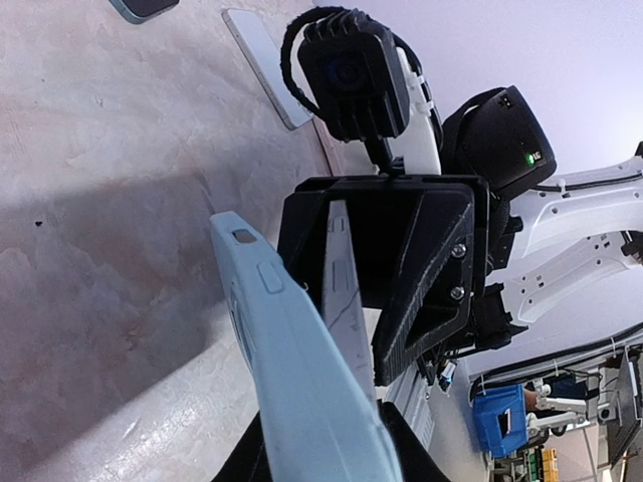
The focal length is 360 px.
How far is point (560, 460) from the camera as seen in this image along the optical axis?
277.9 centimetres

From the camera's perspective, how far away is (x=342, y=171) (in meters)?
0.418

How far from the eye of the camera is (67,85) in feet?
0.450

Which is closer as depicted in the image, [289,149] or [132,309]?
[132,309]

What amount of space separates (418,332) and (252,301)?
0.220ft

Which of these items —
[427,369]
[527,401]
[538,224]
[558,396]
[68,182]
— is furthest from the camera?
[527,401]

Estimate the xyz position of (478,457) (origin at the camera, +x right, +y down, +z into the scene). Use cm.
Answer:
(35.4, 48.9, 64.8)

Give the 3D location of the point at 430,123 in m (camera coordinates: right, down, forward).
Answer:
(0.052, -0.057, 0.159)

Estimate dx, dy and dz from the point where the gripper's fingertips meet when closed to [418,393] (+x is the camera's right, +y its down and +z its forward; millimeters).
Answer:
(122, 145, 325)

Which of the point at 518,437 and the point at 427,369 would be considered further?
the point at 518,437

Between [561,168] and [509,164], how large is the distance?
1.711ft

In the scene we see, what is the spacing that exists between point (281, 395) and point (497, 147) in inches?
8.12

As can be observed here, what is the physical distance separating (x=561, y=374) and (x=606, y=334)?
0.137 metres

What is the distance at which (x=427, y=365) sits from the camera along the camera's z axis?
0.456 metres

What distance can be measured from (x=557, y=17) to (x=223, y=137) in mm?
711

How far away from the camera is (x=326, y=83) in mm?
134

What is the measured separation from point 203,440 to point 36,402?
0.085m

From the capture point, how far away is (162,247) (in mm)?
171

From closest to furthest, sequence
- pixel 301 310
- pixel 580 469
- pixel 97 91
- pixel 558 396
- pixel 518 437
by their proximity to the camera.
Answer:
pixel 301 310, pixel 97 91, pixel 518 437, pixel 558 396, pixel 580 469

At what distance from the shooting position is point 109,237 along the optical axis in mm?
145

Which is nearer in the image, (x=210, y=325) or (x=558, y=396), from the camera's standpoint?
(x=210, y=325)

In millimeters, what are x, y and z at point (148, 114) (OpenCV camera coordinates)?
(-104, -75, 185)

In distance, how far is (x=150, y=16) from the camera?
0.639 ft

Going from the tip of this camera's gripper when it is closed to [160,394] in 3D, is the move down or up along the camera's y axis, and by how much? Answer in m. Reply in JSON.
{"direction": "down", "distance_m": 0.019}

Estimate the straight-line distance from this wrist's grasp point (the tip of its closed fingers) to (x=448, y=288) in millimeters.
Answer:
78

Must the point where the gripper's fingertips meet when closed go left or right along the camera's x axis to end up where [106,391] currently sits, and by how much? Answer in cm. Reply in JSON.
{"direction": "left", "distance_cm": 9.1}

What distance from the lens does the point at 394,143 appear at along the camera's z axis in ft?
0.539
